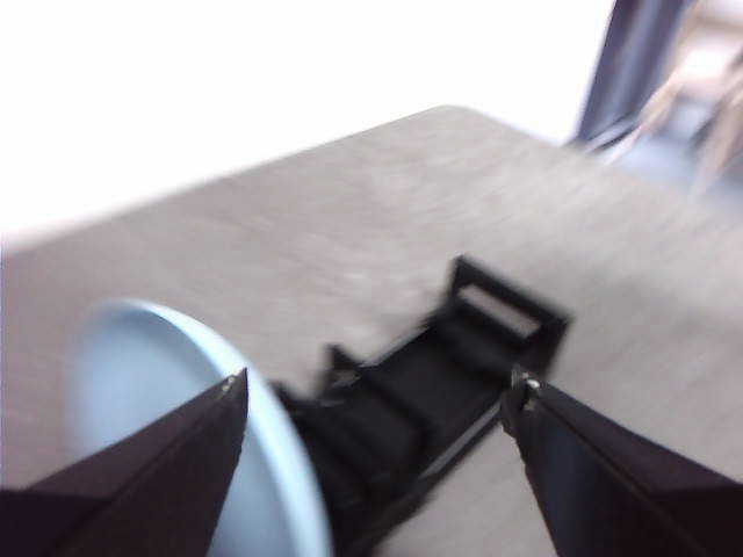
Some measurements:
How far must the end effector travel sideways and vertically to aim directly at the blue plate located at x=130, y=389? Roughly is fine. Don't use digits. Left: one hundred forty-four millimetres, down: ninety-five millimetres
Give me the depth of the blue plate located at x=130, y=389. Roughly is fine. Don't use digits. Three hundred six millimetres
